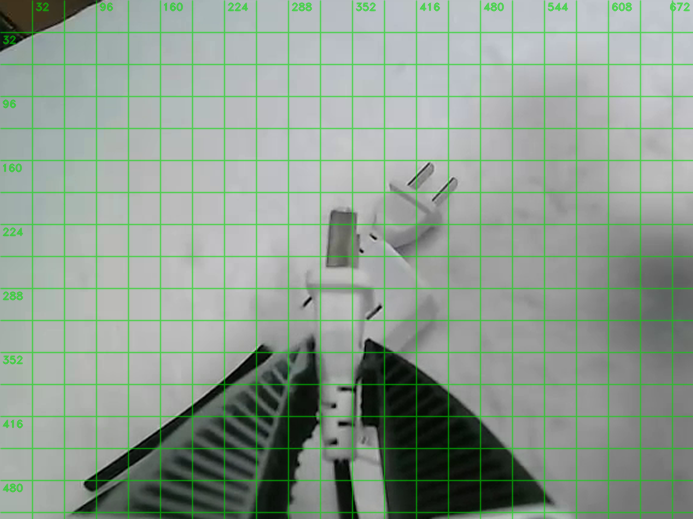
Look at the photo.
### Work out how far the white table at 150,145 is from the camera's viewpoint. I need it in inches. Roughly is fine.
roughly 11 in

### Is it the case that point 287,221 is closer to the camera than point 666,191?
no

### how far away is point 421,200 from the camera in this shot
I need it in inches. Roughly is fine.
roughly 8 in

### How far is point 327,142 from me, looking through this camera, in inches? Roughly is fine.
roughly 10 in

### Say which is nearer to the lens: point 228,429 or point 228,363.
point 228,429

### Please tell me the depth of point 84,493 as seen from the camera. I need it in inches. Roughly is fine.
roughly 8 in

